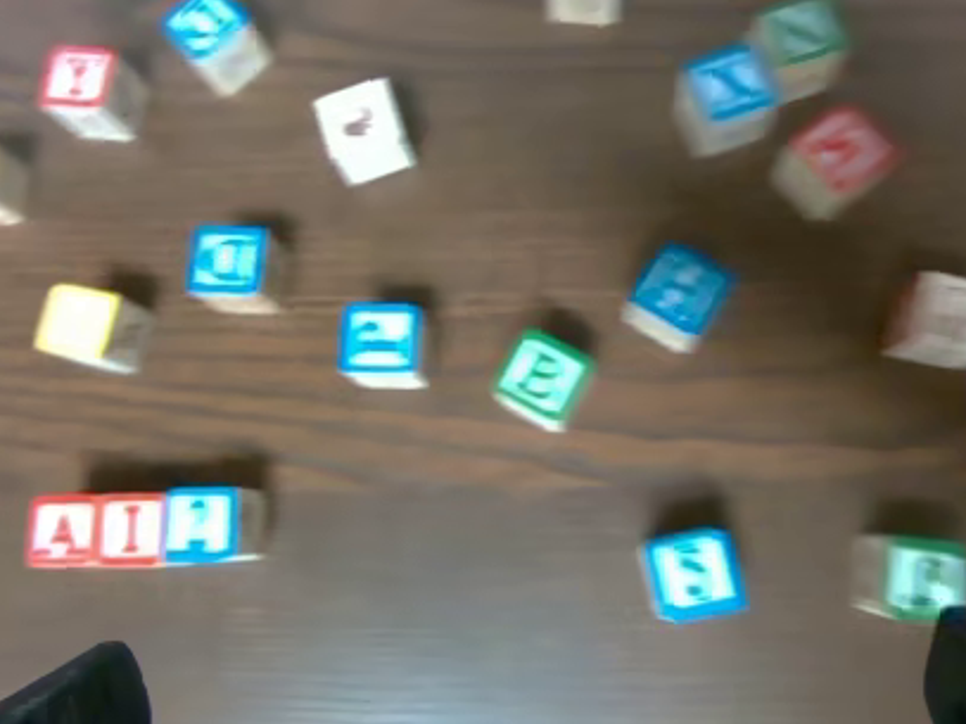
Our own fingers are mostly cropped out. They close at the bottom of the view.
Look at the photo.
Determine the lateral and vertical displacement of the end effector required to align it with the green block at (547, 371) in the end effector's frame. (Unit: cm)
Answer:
Move the gripper 1.1 cm right and 4.2 cm down.
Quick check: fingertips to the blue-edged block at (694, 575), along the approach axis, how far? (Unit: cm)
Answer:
17.0 cm or so.
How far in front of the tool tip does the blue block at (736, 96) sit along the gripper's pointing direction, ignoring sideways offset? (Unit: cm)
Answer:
28.0 cm from the fingertips.
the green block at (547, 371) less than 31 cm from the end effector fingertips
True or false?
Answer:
true
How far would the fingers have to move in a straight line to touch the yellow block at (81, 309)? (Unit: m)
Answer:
0.315 m, roughly.
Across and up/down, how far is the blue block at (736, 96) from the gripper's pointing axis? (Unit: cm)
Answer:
Aligning the claw with the blue block at (736, 96) in the gripper's own frame takes 9.2 cm right and 6.0 cm up.
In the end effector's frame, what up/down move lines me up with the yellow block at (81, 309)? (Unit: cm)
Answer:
You'd move 2.5 cm down.
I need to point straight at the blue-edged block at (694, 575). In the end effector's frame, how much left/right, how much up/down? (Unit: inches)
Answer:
You'd move 2.6 in right and 4.1 in down.
